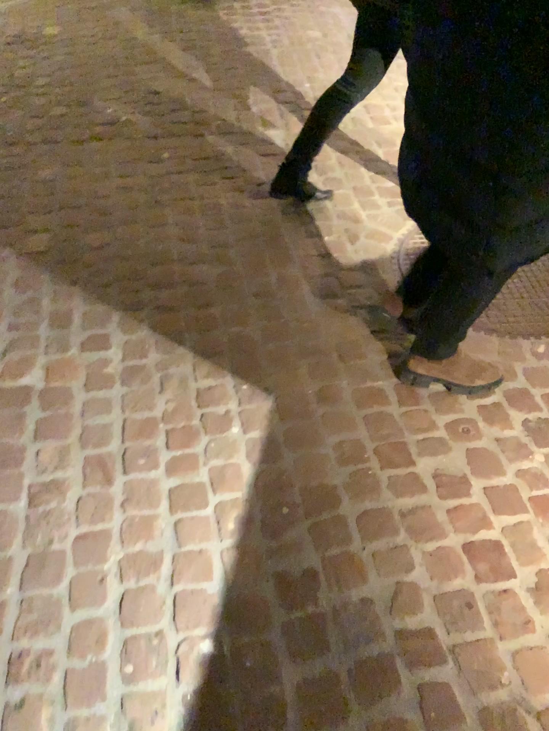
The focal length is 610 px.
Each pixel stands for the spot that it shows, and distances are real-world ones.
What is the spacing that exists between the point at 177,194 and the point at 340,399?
1207mm

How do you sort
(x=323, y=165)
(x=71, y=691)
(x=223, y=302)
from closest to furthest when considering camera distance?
(x=71, y=691)
(x=223, y=302)
(x=323, y=165)

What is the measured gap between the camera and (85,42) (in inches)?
134

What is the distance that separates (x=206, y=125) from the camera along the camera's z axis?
9.37 ft

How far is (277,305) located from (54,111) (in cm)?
171

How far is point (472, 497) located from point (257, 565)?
21.8 inches

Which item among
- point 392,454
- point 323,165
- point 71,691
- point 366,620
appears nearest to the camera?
point 71,691

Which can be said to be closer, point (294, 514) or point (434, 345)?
point (294, 514)

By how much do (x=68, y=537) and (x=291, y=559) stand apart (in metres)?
0.52

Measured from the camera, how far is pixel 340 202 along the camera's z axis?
243 cm

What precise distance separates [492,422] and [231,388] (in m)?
0.73

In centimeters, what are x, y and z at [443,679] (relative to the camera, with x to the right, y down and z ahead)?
(34, 64, 121)

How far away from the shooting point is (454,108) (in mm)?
1050

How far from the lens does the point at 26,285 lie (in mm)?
2041

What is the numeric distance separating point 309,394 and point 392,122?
5.92ft

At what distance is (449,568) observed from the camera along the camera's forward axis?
137 centimetres

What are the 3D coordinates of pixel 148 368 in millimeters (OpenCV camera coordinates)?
(-365, 31, 1792)

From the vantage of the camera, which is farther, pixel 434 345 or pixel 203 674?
pixel 434 345

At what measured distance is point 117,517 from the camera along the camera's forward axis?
4.76ft

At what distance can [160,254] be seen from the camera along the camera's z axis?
2.17 meters

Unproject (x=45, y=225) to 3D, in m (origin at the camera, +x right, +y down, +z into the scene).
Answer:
(-0.85, -0.50, 2.28)

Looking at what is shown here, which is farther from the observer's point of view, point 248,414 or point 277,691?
point 248,414

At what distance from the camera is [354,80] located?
2.15 m
